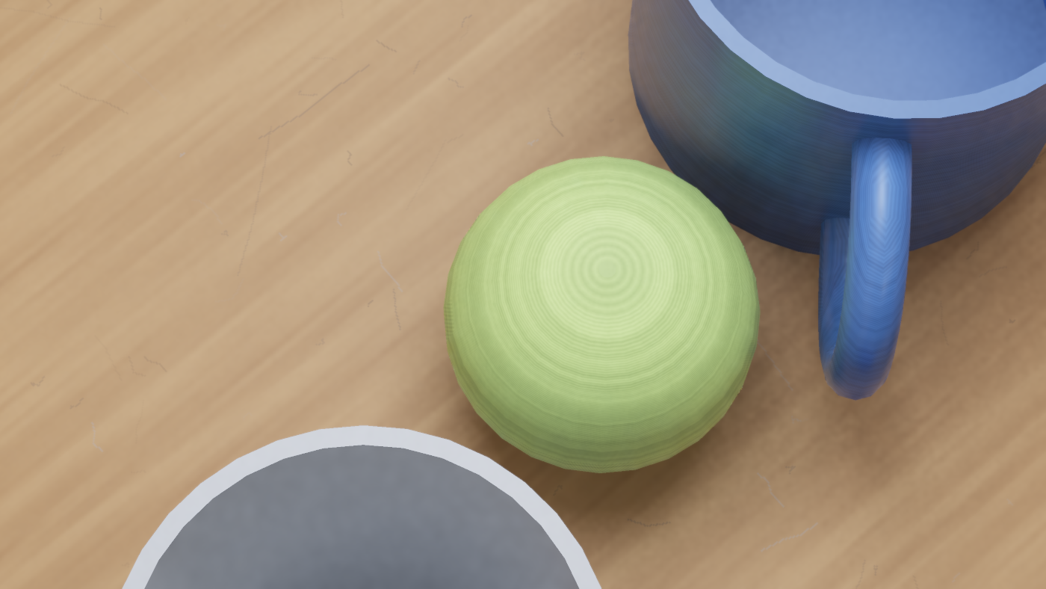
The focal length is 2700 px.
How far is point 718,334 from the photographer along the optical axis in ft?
1.468

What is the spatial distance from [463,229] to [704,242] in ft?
0.215

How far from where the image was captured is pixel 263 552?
0.435 metres

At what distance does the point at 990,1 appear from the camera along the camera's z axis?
509 mm

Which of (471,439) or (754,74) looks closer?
(754,74)

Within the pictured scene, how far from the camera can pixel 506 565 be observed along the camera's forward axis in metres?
0.431

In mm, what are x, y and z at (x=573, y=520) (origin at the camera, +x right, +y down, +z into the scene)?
(9, 41, 484)

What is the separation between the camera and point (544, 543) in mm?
409

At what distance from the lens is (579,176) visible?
0.453m

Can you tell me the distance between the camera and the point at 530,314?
17.41 inches

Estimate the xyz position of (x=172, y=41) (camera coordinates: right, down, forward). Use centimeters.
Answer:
(-6.6, -4.8, 50.9)

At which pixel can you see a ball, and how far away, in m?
(601,315), 0.439 m

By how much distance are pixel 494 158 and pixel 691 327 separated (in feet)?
0.246

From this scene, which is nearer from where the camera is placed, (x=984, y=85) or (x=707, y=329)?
(x=707, y=329)

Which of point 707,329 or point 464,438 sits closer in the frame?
point 707,329

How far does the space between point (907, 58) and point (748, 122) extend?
67 millimetres

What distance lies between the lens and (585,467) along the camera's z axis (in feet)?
1.507

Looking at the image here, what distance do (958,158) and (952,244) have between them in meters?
0.052
